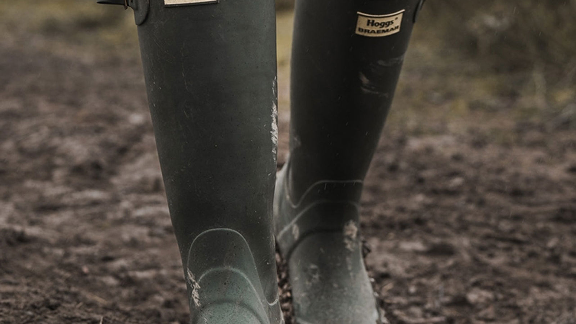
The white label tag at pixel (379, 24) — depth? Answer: It's 102.1 cm away.
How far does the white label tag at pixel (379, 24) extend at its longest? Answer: Approximately 4.8 cm.
